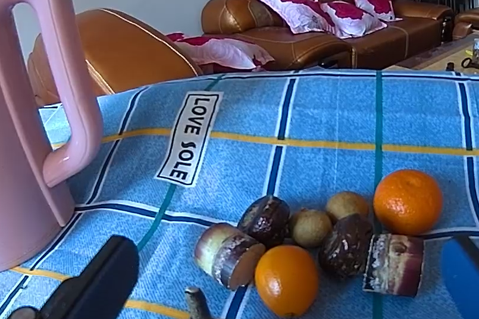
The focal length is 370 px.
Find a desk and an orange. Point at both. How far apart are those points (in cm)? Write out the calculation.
Desk: pixel (418, 121), depth ≈ 29.4 cm
Orange: pixel (285, 280), depth ≈ 17.8 cm
Offset across the image ≈ 14.1 cm
Depth offset = 29.4 - 17.8 = 11.6 cm
Total distance = √(offset across the image² + depth offset²) = √(14.1² + 11.6²) = 18.3 cm
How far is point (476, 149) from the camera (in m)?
0.276
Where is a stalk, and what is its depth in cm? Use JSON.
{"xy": [227, 256], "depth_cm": 18.9}
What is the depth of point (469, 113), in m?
0.291
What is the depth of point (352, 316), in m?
0.179
